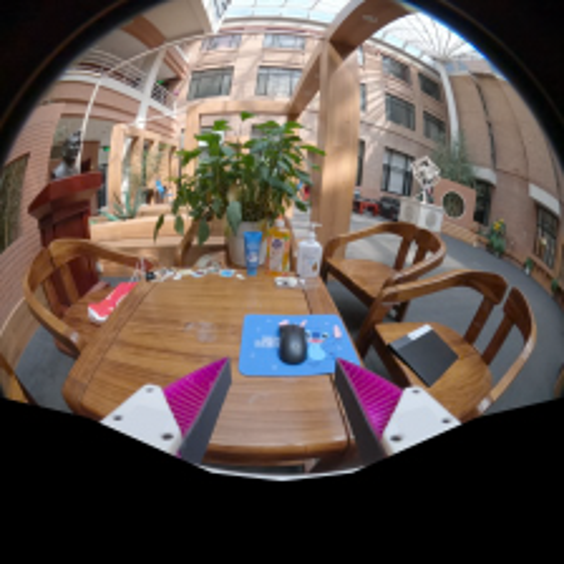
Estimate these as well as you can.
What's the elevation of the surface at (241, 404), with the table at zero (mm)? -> 0 millimeters
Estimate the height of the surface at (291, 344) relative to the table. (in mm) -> 35 millimeters
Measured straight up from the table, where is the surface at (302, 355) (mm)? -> 20 millimeters
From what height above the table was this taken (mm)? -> 346 millimeters
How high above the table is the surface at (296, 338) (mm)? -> 38 millimeters
